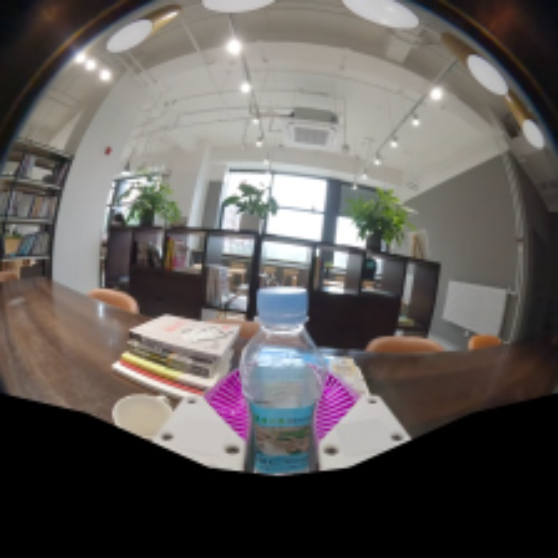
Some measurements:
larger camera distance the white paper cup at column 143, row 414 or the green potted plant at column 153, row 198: green potted plant
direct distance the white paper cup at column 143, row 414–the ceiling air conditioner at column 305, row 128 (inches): 146.8
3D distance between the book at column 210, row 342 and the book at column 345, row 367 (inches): 13.0
